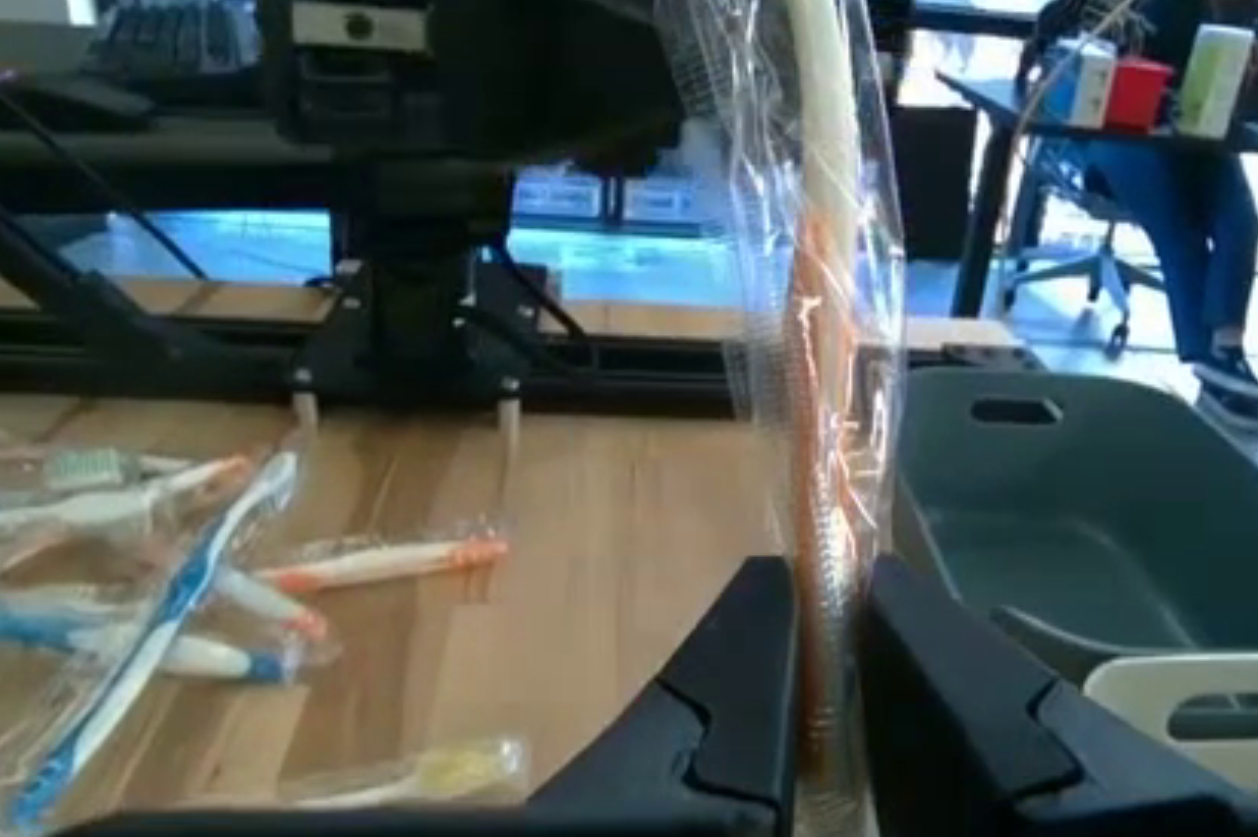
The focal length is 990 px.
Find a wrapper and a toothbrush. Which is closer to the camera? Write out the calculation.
Wrapper: pixel (838, 264), depth ~ 10.5 cm
Toothbrush: pixel (270, 487), depth ~ 40.7 cm
Depths: 10.5 < 40.7
Closer to the camera: wrapper
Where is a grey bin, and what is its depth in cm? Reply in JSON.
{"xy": [1097, 523], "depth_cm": 48.2}
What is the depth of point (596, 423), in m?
0.553
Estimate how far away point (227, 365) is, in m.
0.527
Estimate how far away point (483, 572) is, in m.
0.420
